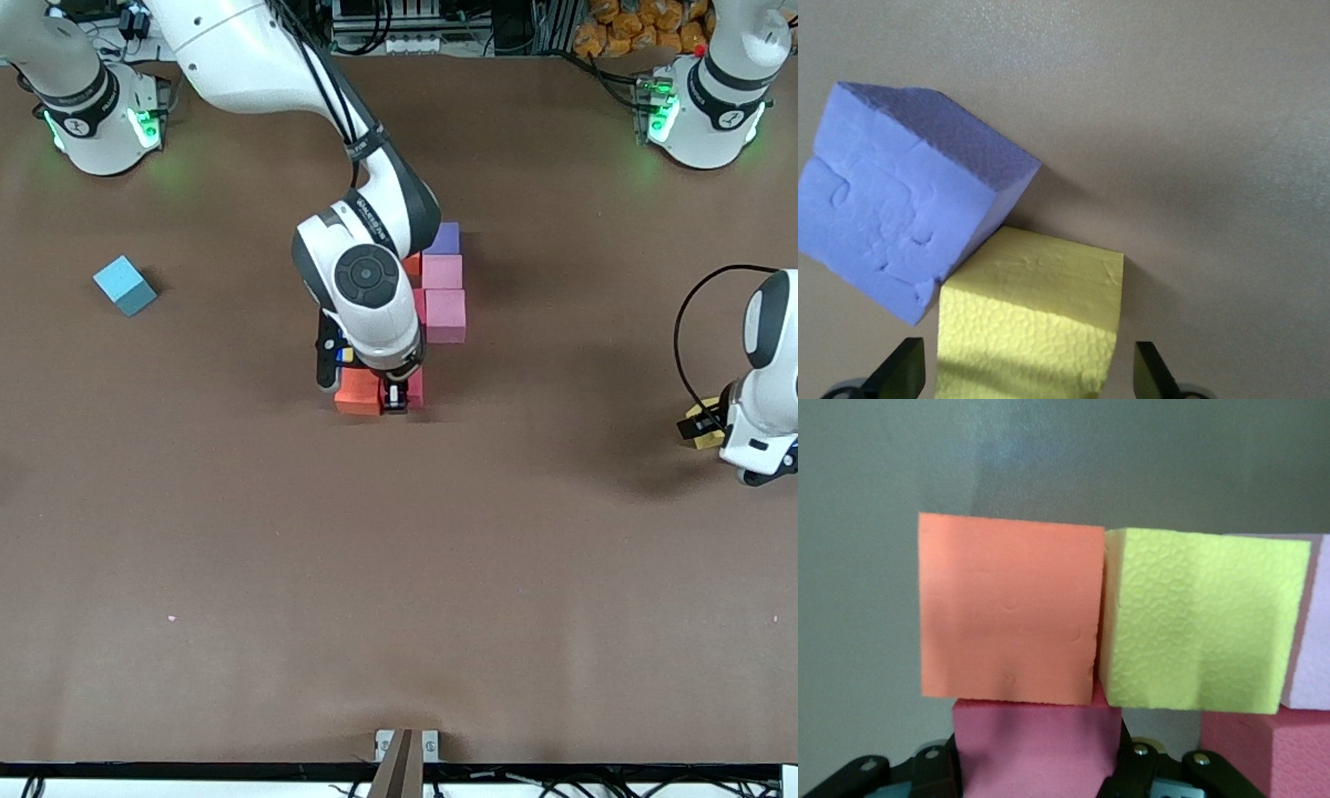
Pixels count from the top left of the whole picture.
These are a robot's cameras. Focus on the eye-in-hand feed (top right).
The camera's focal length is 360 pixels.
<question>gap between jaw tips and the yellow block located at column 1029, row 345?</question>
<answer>Close to 52mm.</answer>
